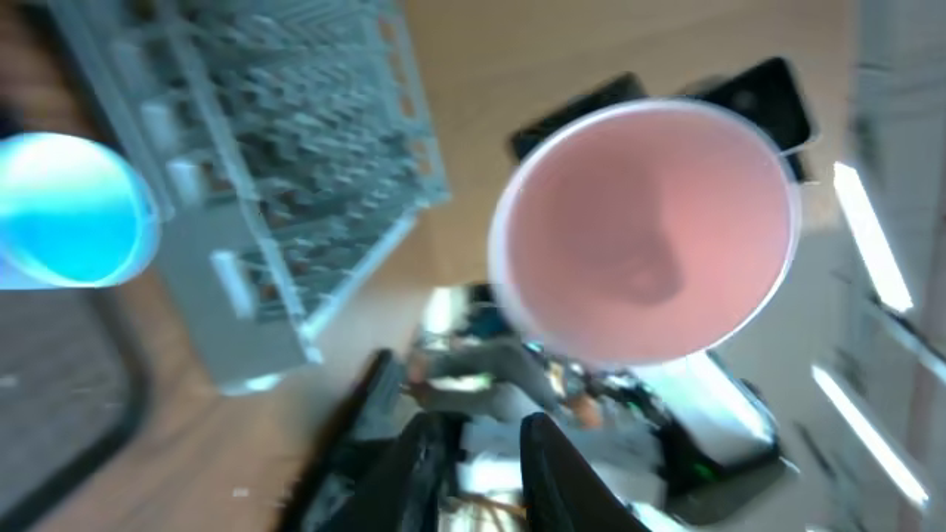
To be level with the light blue cup at column 80, row 229, the gripper must still advance 17cm.
Centering the tool tip on the pink cup at column 593, row 271 calls for a sideways translation of 4cm right.
To line the gripper up with the light blue cup at column 80, row 229, it needs to move 21cm left.
